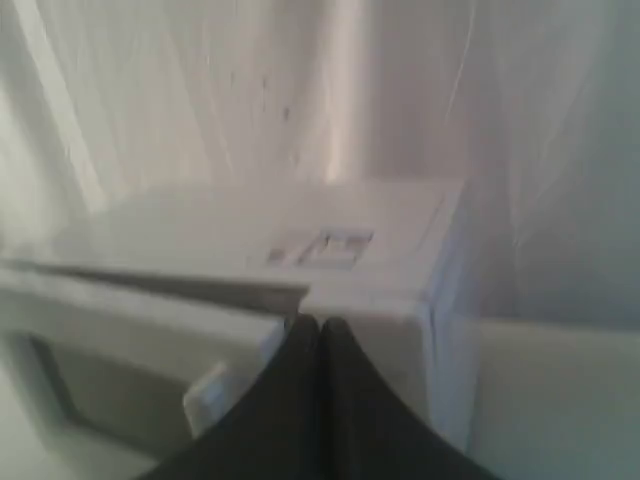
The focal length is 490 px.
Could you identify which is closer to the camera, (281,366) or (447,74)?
(281,366)

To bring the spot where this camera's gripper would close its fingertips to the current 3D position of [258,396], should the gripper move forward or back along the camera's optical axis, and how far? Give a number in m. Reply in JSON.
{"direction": "back", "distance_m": 0.040}

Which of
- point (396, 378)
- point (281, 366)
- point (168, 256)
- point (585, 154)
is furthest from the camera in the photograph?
point (585, 154)

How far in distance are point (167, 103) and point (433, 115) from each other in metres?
0.378

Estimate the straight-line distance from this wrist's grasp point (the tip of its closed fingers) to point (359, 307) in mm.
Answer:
176

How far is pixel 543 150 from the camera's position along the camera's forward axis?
1.881ft

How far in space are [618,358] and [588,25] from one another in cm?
36.6

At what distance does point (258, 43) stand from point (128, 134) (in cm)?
26.9

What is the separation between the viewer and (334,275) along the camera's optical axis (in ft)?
1.095

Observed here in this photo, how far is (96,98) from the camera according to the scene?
75.1 cm

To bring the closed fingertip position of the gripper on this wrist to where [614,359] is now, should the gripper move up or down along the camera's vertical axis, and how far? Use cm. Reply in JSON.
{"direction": "down", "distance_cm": 12.6}

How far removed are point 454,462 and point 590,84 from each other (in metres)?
0.572

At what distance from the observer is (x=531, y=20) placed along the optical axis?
20.45 inches

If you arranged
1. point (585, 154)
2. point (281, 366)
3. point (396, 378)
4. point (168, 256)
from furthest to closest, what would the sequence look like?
point (585, 154), point (168, 256), point (396, 378), point (281, 366)

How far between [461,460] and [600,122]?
0.579 m

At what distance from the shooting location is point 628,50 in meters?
0.510

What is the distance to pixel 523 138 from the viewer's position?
22.64 inches

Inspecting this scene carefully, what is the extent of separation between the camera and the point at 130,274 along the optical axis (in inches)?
15.34

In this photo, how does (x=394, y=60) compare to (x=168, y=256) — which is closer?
(x=168, y=256)

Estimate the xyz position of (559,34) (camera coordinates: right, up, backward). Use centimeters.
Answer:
(25.0, 19.1, -51.8)

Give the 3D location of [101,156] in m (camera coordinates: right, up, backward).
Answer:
(-0.346, 0.098, -0.789)

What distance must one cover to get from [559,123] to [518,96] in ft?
0.179

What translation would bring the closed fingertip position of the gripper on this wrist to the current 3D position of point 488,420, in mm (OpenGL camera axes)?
(173, -175, -393)

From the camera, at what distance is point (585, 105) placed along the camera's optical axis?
1.776ft

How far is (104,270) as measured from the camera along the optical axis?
39.9 centimetres

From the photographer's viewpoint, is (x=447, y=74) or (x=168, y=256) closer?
(x=168, y=256)

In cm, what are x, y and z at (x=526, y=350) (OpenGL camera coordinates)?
(25.2, -16.1, -60.5)
